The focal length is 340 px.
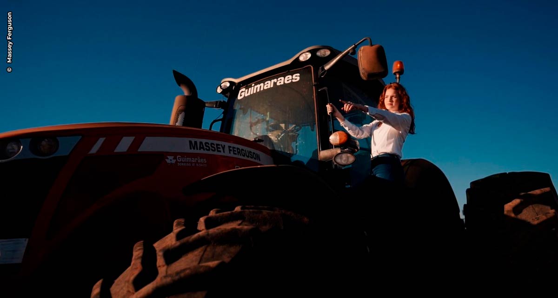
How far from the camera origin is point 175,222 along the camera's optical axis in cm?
167

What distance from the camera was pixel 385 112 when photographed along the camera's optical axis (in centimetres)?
232

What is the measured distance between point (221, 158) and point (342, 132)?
95cm

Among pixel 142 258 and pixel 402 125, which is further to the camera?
pixel 402 125

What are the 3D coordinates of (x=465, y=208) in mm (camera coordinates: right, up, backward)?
(1676, -536, -3061)

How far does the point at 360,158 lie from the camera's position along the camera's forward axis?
3.23 metres

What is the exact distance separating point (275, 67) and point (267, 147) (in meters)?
0.90

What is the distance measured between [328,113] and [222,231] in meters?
1.73

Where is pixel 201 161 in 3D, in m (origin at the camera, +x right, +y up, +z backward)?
(-0.51, -0.08, -2.27)

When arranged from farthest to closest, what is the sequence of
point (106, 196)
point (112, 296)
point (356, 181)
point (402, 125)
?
1. point (356, 181)
2. point (402, 125)
3. point (106, 196)
4. point (112, 296)

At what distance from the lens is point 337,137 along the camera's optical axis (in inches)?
104

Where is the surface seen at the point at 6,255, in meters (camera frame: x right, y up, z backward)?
(-1.28, -0.50, -1.60)

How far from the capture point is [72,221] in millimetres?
1761

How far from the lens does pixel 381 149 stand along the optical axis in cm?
246

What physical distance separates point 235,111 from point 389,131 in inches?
72.8

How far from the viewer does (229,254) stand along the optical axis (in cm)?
141

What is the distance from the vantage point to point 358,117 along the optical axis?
353cm

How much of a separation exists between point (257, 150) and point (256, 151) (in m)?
0.03

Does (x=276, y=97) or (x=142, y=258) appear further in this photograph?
(x=276, y=97)

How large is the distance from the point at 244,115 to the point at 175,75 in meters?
0.84

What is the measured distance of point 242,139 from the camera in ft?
8.55

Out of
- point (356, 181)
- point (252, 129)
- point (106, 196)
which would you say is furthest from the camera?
point (252, 129)

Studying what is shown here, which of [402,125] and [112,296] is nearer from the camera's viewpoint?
[112,296]
